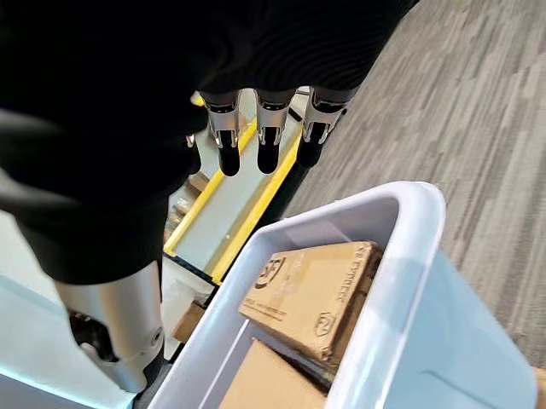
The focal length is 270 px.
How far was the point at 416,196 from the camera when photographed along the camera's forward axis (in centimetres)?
18.3

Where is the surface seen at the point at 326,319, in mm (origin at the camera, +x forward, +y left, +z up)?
(257, -63, -97)

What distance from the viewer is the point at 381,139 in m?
1.17

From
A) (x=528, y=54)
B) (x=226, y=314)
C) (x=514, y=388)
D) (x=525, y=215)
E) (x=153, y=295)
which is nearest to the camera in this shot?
(x=153, y=295)

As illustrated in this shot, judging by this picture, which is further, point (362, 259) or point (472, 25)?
point (472, 25)

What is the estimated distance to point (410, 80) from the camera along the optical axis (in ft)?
4.16

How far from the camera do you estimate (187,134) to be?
0.06m

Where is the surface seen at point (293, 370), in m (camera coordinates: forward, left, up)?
(0.308, -0.038, -0.175)

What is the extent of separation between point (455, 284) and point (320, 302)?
0.12 metres

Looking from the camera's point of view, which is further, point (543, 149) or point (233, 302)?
point (543, 149)

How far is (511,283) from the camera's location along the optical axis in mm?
485

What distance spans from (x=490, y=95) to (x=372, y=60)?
1.03 metres

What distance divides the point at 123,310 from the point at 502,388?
306mm

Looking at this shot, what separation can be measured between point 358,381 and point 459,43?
144.9cm

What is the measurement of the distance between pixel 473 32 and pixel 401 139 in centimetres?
52.0

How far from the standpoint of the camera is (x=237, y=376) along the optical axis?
1.303 ft

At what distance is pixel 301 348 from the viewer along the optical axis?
0.28 metres

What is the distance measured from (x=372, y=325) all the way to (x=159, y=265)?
0.437ft

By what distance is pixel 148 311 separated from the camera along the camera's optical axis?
0.241 feet

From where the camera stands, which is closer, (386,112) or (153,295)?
(153,295)

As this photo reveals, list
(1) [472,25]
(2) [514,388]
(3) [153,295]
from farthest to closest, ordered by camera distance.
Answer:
(1) [472,25] → (2) [514,388] → (3) [153,295]

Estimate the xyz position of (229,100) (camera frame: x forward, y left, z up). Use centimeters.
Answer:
(12.5, 1.4, 5.4)

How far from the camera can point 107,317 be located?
0.07 m
